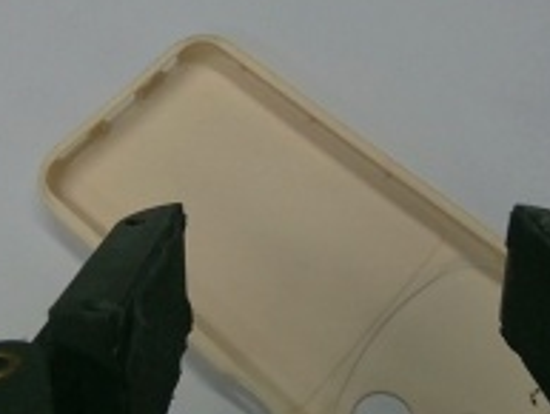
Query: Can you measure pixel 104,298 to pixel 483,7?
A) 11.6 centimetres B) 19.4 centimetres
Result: B
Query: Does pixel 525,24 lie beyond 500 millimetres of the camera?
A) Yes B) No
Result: B
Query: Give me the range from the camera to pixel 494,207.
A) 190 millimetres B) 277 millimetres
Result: A
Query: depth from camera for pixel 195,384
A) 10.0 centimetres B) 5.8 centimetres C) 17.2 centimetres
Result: C
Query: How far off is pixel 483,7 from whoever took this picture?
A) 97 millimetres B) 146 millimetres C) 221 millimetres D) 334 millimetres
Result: C
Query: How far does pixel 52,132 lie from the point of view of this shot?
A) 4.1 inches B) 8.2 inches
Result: B
